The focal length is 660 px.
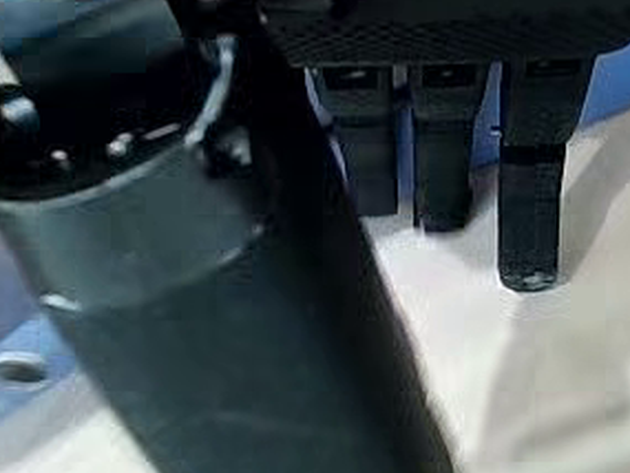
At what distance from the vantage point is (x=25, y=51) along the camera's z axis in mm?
62

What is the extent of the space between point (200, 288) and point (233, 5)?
0.086 ft

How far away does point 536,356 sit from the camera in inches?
6.03

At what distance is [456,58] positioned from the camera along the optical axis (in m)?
0.07

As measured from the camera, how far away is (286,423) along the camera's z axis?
75 millimetres

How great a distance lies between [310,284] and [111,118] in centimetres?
2.5

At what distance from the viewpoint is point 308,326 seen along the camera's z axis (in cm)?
7.1

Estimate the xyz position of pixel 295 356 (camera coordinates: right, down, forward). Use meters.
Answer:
(-0.002, 0.013, 0.072)

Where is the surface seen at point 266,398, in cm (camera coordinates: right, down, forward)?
(-0.5, 1.8, 7.3)

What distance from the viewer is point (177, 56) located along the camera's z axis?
6.0cm

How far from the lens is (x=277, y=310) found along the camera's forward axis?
69 mm

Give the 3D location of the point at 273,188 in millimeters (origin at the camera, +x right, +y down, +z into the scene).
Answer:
(-4, -5, 65)

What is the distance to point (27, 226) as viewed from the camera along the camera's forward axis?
0.06m

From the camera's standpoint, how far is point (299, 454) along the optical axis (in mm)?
78
